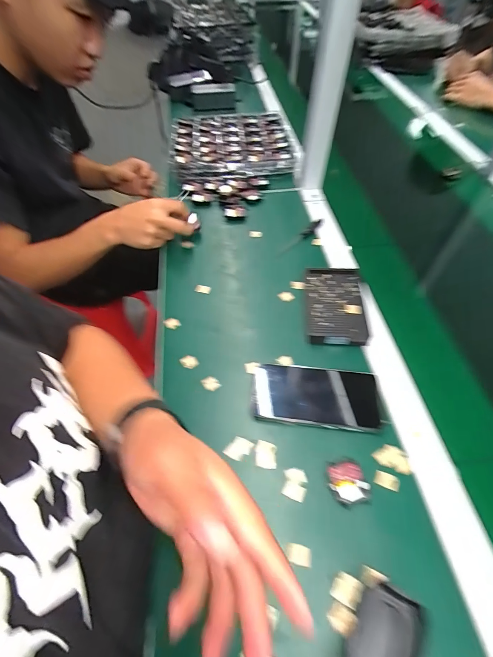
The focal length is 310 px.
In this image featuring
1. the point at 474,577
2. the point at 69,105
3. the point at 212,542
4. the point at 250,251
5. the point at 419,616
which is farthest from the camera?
the point at 69,105

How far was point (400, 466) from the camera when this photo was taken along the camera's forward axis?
361 millimetres

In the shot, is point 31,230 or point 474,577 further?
point 31,230

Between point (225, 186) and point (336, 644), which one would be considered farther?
point (225, 186)

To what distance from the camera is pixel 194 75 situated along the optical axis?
938 mm

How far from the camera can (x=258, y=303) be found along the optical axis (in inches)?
20.10

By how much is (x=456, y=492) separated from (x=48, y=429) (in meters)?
0.429

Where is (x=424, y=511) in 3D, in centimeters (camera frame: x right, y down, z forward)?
(18.8, 19.3, 32.8)

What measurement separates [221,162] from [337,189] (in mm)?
274

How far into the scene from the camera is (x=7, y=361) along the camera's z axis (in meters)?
0.225

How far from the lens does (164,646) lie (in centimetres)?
28.3

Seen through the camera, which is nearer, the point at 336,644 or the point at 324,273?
the point at 336,644

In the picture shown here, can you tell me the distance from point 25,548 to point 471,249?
104.5cm

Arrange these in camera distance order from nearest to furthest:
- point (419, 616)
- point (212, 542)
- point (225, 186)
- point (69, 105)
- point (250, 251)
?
point (212, 542), point (419, 616), point (250, 251), point (225, 186), point (69, 105)

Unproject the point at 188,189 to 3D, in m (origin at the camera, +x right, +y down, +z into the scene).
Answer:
(-0.130, -0.309, 0.693)

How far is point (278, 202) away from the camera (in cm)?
66.9

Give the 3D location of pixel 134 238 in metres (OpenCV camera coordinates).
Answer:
(-0.198, -0.159, 0.549)

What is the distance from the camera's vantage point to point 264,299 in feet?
1.687

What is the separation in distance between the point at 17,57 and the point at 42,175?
18.0cm

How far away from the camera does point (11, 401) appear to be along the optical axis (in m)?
0.212

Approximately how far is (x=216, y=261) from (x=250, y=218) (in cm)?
13.1

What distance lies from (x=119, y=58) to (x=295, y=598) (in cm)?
145.0

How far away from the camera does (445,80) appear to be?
3.613 feet
